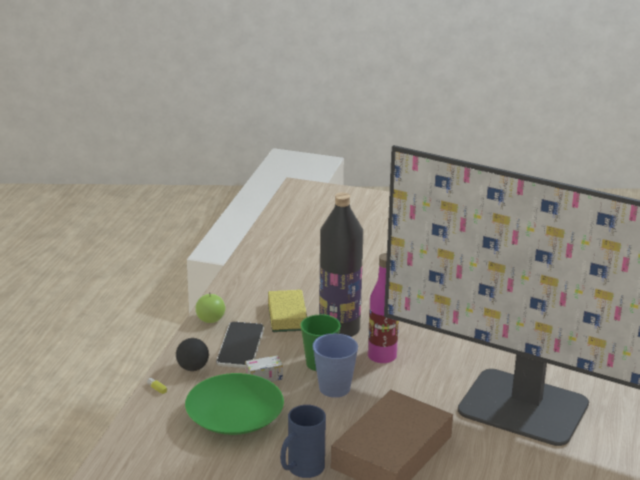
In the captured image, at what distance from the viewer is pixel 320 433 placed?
84.00 inches

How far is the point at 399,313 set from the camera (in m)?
2.391

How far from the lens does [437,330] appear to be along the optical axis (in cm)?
236.7

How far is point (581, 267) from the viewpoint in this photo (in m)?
2.159

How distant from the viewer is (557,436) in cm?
226.5

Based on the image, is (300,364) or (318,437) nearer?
(318,437)

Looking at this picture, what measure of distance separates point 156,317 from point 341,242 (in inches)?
69.72

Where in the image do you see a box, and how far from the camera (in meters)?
(392,439), 2.183 meters

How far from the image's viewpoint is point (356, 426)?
2.214 meters

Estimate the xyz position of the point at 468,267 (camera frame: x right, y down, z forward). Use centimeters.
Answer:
(27.4, 5.1, 227.0)

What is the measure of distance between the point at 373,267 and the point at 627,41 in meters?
2.281

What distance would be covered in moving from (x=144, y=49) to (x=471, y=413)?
2743 mm

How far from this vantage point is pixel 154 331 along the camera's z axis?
402.1 cm

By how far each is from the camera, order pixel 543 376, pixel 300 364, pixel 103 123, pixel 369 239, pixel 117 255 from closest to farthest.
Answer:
1. pixel 543 376
2. pixel 300 364
3. pixel 369 239
4. pixel 117 255
5. pixel 103 123

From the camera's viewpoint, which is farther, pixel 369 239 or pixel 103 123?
pixel 103 123

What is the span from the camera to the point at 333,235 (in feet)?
8.019

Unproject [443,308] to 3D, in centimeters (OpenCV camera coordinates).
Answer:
(23.4, 13.0, 233.7)

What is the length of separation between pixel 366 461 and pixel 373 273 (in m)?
0.726

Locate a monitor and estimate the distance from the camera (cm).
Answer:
(516, 282), 223.5 cm
